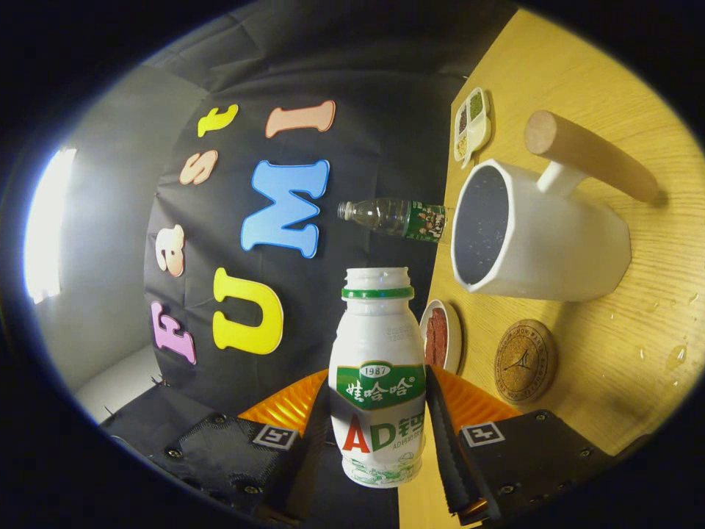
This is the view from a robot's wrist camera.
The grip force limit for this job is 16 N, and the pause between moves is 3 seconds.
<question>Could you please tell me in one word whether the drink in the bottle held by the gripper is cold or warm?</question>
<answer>Unknown</answer>
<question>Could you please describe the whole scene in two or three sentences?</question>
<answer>A gripper with orange and black fingers holds a white plastic bottle with green and red markings, seen through a fisheye lens that shows the scene turned on its side. A light wooden table holds a white mug with a wooden handle, a cork coaster, a clear bottle and small dishes. Colourful letters are fixed to a black cloth backdrop.</answer>
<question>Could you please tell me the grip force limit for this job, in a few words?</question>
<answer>16 N</answer>
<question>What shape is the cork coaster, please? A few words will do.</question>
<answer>Round and flat</answer>
<question>Calculate the distance from the divided tray @ column 471, row 123 to the small white dish @ column 440, row 338. Report lengths in m.</question>
<answer>About 0.458 meters.</answer>
